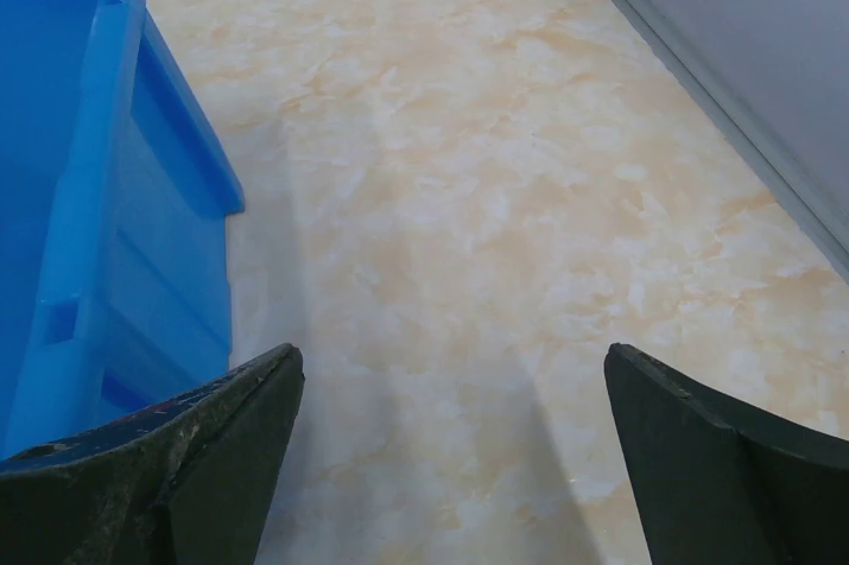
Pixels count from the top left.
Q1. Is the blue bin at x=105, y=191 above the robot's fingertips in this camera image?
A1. Yes.

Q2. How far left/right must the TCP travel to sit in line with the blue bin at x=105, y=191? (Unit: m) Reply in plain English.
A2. The lateral offset of the blue bin from the gripper fingertips is 0.091 meters left.

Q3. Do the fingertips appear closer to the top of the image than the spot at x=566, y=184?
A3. No.

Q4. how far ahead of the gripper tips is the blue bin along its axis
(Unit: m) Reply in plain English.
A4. In the gripper's forward direction, the gap from the tips to the blue bin measures 0.023 meters.

